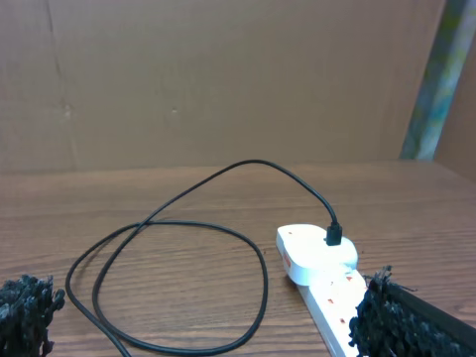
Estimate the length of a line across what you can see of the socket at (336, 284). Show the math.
Real span ≈ 6.3 cm
Edges: (303, 296), (361, 276)
Span in the image = √((361 − 303)² + (296 − 276)²) = 61 px
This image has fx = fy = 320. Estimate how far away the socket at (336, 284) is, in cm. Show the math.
Depth = focal length × real span ÷ span in the image = 320 × 6.3 ÷ 61 = 33.0 cm
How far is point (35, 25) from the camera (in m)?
0.515
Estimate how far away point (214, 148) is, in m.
0.632
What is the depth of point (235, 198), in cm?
52.6
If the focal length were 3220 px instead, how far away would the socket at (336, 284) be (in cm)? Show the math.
Depth = focal length × real span ÷ span in the image = 3220 × 6.3 ÷ 61 = 332.6 cm
